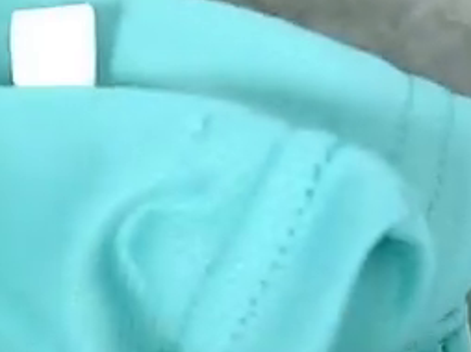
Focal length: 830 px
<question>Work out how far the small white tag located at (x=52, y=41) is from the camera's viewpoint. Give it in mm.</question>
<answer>Approx. 125 mm</answer>
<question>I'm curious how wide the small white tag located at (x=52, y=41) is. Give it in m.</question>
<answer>Approx. 0.013 m</answer>
